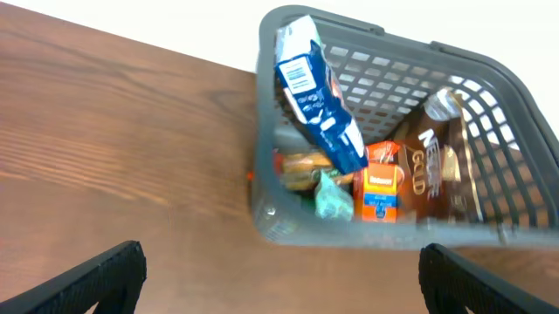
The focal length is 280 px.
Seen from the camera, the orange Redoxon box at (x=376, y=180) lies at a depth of five hundred two millimetres.
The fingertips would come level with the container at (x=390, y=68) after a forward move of four hundred one millimetres.
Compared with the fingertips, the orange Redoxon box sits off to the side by one hundred sixty-seven millimetres to the right.
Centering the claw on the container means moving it one hundred seventy-five millimetres to the right and zero millimetres up.
